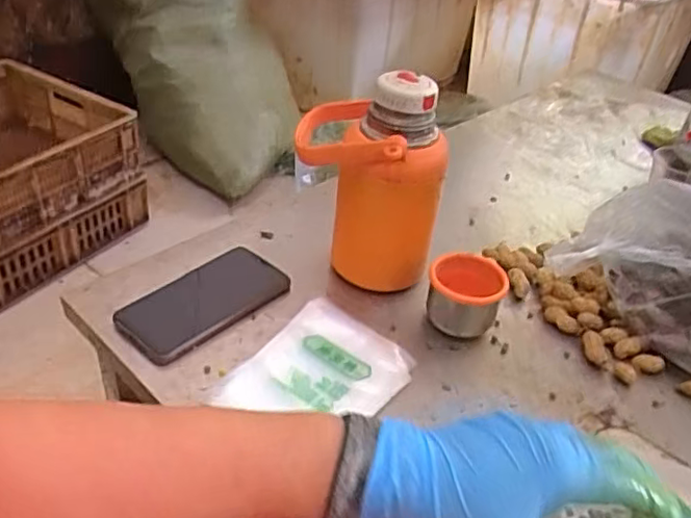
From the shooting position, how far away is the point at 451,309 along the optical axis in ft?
1.946

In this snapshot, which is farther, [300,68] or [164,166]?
[300,68]

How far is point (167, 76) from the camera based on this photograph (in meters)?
1.638

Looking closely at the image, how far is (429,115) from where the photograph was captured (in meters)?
0.565

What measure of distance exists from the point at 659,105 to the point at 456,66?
4.549 feet

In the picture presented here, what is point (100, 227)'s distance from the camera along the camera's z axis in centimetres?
141.9

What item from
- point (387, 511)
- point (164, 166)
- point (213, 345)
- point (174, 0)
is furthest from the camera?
point (164, 166)

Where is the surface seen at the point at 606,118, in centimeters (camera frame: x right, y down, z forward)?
(42.1, -22.7, 106.4)

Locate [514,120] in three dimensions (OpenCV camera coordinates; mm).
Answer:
(259, -213, 1011)

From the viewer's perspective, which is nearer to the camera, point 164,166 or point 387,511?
point 387,511

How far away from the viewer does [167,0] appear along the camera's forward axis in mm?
1638

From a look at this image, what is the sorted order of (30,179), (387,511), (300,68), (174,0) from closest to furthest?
1. (387,511)
2. (30,179)
3. (174,0)
4. (300,68)

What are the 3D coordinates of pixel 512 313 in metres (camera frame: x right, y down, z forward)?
(0.166, 0.054, 0.655)

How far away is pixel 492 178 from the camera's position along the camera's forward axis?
0.842 meters

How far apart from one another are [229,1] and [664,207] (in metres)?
1.420

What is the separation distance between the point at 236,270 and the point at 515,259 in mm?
297

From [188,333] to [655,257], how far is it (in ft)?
1.388

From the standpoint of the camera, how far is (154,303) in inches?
24.00

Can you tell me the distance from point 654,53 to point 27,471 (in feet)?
7.071

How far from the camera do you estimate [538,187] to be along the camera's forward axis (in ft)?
2.825

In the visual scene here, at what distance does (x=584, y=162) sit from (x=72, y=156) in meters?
0.944

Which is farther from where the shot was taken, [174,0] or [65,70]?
[65,70]

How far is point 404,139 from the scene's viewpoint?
1.799ft
